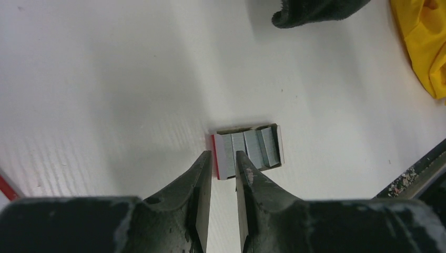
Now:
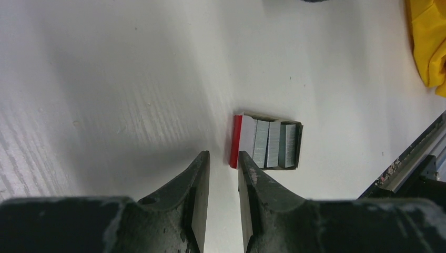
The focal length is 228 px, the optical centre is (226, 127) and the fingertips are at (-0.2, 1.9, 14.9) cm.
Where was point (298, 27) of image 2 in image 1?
[287, 48]
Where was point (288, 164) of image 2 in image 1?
[272, 163]
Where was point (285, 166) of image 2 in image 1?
[270, 165]
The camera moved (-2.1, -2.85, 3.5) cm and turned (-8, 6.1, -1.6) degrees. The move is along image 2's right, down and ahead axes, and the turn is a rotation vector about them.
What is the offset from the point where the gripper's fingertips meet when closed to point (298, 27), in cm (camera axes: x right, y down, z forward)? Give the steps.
Match in image 1: (287, 48)
Lens distortion: small
Without the rotation = (287, 48) rotated by (8, -6.1, 1.6) degrees = (267, 14)
Parallax in x = 267 - 298 = -31 px
Pixels from centre = 267 - 226 = 41 px
Depth = (focal length × move right - pixels from centre × move ahead) / parallax = (228 × (-2.1) - 41 × 3.5) / (-31) = (-478.8 - 143.5) / (-31) = -622.3 / (-31) = 20.1 cm
Right of the camera = (x - centre x) × depth / focal length = (298 - 226) × 20.1 / 228 = 6.3 cm
Down from the camera = (y - centre y) × depth / focal length = (27 - 127) × 20.1 / 228 = -8.8 cm
Offset = (right, down, depth) - fingertips = (6.3, -8.8, 20.1) - (-0.2, 1.9, 14.9) = (6.5, -10.7, 5.2) cm
Between the fingers? no
